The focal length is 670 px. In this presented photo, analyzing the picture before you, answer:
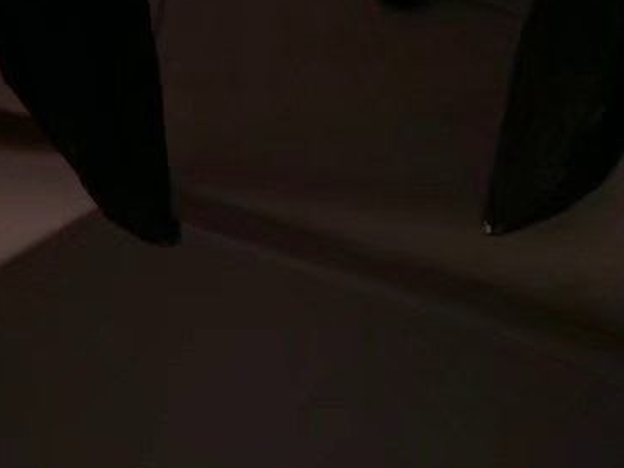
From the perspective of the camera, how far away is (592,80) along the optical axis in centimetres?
8.1

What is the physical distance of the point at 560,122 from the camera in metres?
0.09

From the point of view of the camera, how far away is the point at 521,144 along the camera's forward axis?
9.8cm

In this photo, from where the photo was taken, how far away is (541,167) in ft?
0.30

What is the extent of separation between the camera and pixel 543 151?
92 millimetres

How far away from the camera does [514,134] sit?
10.2 cm
